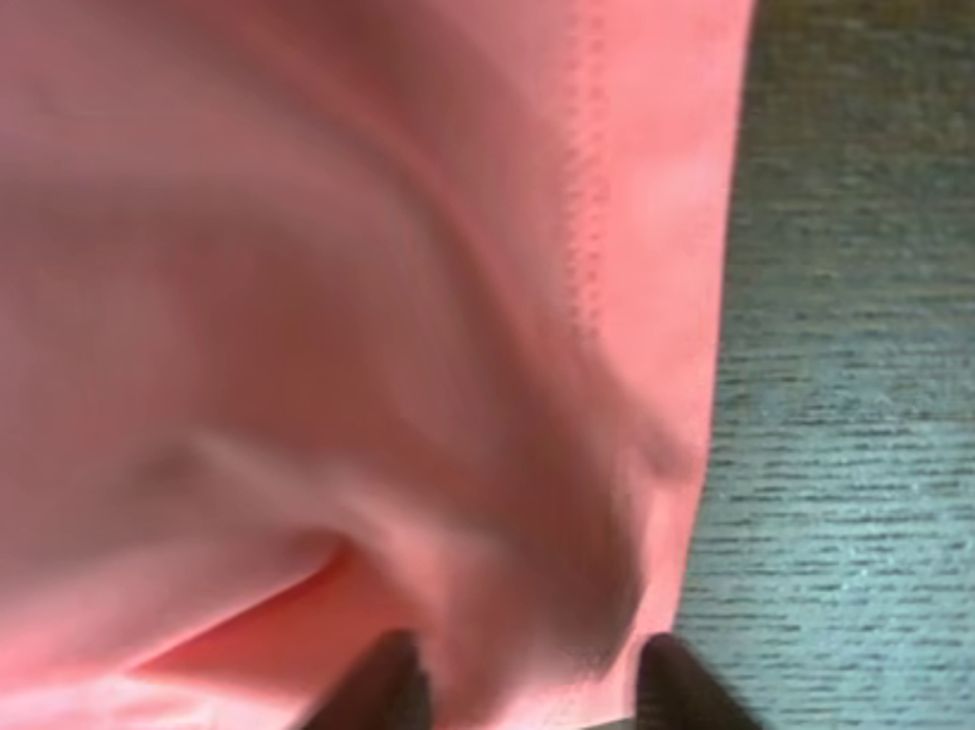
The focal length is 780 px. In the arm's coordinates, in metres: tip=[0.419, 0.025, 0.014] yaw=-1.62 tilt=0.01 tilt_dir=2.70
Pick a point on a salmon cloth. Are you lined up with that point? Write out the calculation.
Salmon cloth: pixel (251, 225)
Spot straight below the gripper: (527, 579)
Gap right in the picture ≈ -0.034 m
Gap up in the picture ≈ 0.050 m
Picture right, in the arm's axes = (cos(yaw), sin(yaw)) = (cos(-1.62), sin(-1.62)) = (-0.049, -0.999)
Picture up, in the arm's axes = (-sin(yaw), cos(yaw)) = (0.999, -0.049)
Move = gap right × picture right + gap up × picture up = -0.034 × (-0.049, -0.999) + 0.050 × (0.999, -0.049) = (0.052, 0.032) m
Target = tip + move = (0.419, 0.025) + (0.052, 0.032) = (0.471, 0.057) m
Length of the move = √(0.052² + 0.032²) = 0.061 m
Lined up (within 0.02 m)? 0.061 ≥ 0.02, so no
